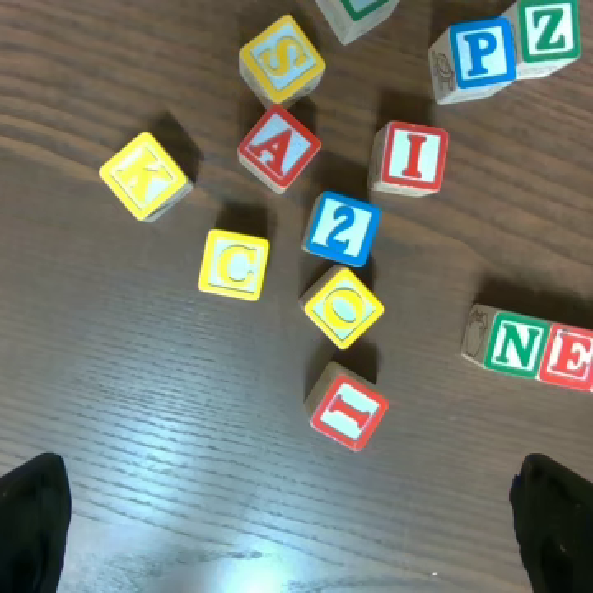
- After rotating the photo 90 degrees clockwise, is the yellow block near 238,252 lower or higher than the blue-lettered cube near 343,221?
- Higher
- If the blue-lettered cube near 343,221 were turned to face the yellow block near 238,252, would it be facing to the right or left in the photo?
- Left
